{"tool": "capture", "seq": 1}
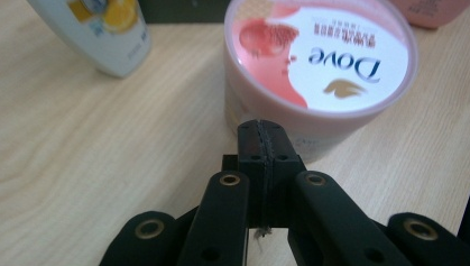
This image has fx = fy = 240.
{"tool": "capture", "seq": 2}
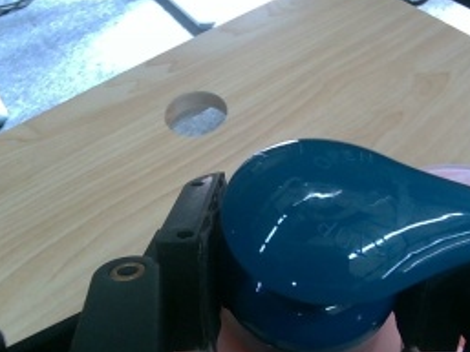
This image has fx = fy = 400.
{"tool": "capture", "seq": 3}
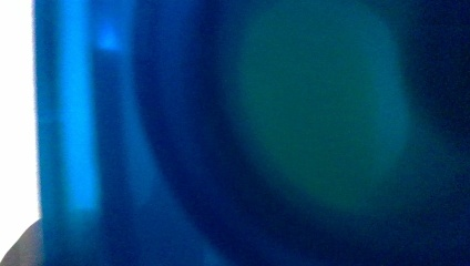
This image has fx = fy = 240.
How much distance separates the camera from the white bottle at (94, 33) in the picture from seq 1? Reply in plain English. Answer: Along the camera's viewing axis, the white bottle at (94, 33) in the picture from seq 1 is 14.4 centimeters out.
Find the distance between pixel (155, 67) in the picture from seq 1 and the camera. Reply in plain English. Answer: The distance from the camera to pixel (155, 67) in the picture from seq 1 is 19.2 centimeters.
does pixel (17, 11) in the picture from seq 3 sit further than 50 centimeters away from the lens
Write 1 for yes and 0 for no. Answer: 0
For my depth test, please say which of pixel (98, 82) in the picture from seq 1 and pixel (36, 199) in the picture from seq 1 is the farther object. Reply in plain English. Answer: Comparing pixel (36, 199) in the picture from seq 1 and pixel (98, 82) in the picture from seq 1, the more distant object is pixel (98, 82) in the picture from seq 1.
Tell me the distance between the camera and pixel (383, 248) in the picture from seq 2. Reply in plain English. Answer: The z-distance from the camera to pixel (383, 248) in the picture from seq 2 is 7.1 centimeters.
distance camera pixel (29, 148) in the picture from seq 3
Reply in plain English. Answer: Measured from the camera, pixel (29, 148) in the picture from seq 3 is 24.4 centimeters away.
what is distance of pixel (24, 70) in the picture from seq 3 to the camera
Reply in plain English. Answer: Measured from the camera, pixel (24, 70) in the picture from seq 3 is 26.1 centimeters away.
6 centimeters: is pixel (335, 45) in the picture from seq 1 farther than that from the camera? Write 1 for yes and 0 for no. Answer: 1
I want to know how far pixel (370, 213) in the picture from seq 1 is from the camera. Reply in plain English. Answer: The camera is separated from pixel (370, 213) in the picture from seq 1 by 15.5 centimeters.
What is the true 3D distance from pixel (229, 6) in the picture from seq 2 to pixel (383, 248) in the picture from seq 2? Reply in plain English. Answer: In the real scene, pixel (229, 6) in the picture from seq 2 and pixel (383, 248) in the picture from seq 2 are separated by 154.7 centimeters, point to point.
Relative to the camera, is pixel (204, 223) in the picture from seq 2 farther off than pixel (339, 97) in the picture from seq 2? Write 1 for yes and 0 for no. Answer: 0
